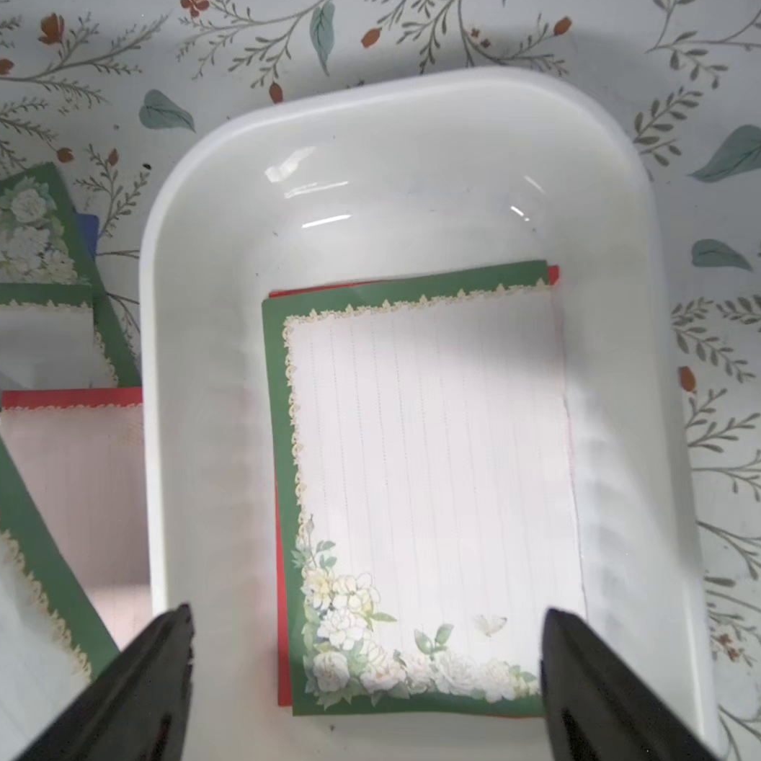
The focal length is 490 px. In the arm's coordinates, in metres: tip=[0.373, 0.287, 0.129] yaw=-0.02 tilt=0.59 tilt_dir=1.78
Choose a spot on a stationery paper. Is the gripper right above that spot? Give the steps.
Stationery paper: at (427, 476)
Where the gripper would land: (416, 521)
Gap right in the image ≈ 0.006 m
Gap up in the image ≈ 0.018 m
Image right, in the arm's axes = (cos(yaw), sin(yaw)) = (cos(-0.02), sin(-0.02)) = (1.000, -0.020)
Image up, in the arm's axes = (-sin(yaw), cos(yaw)) = (0.020, 1.000)
Move = gap right * image right + gap up * image up = 0.006 * (1.000, -0.020) + 0.018 * (0.020, 1.000) = (0.006, 0.018) m
Target = tip + move = (0.373, 0.287) + (0.006, 0.018) = (0.379, 0.305) m
Length of the move = sqrt(0.006^2 + 0.018^2) = 0.019 m
Lined up (within 0.02 m)? 0.019 < 0.02, so yes
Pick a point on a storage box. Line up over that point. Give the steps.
Storage box: at (161, 416)
Where the gripper would land: (416, 521)
Gap right in the image ≈ -0.083 m
Gap up in the image ≈ 0.040 m
Image right, in the arm's axes = (cos(yaw), sin(yaw)) = (cos(-0.02), sin(-0.02)) = (1.000, -0.020)
Image up, in the arm's axes = (-sin(yaw), cos(yaw)) = (0.020, 1.000)
Move = gap right * image right + gap up * image up = -0.083 * (1.000, -0.020) + 0.040 * (0.020, 1.000) = (-0.082, 0.042) m
Target = tip + move = (0.373, 0.287) + (-0.082, 0.042) = (0.291, 0.329) m
Length of the move = sqrt((-0.082)^2 + 0.042^2) = 0.092 m
Lined up before the move (within 0.02 m)? 0.092 >= 0.02, so no
